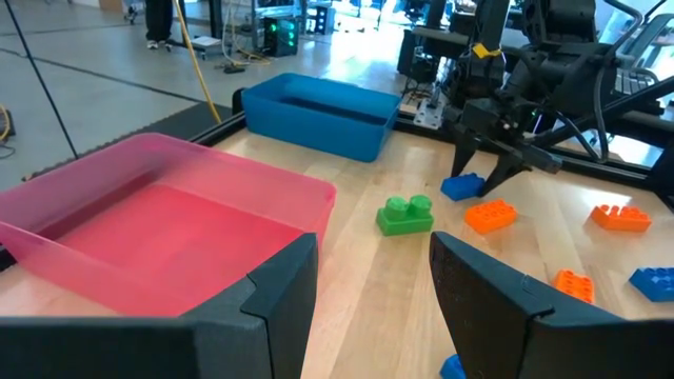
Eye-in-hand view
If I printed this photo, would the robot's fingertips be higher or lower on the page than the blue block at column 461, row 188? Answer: Lower
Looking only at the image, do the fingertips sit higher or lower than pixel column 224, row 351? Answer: Higher
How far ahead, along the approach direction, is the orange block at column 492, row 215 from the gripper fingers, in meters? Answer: ~0.308m
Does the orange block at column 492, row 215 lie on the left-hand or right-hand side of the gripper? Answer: Right
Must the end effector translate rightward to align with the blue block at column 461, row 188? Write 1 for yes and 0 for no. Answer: 1
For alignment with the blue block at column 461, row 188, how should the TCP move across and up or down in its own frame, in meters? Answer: 0.165m right, then 0.107m down
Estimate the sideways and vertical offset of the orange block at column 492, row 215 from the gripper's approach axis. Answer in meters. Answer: 0.186m right, then 0.122m down
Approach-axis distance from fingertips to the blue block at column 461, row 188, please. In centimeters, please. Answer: ~36.9cm
